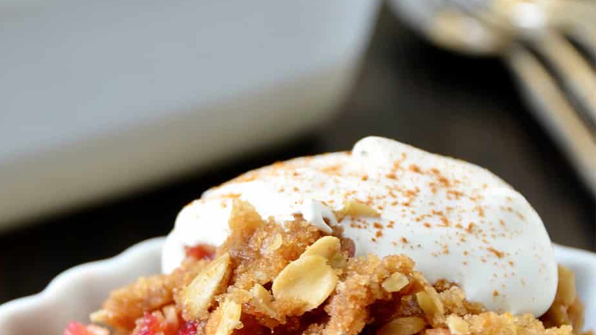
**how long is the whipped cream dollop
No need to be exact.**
54 millimeters, roughly.

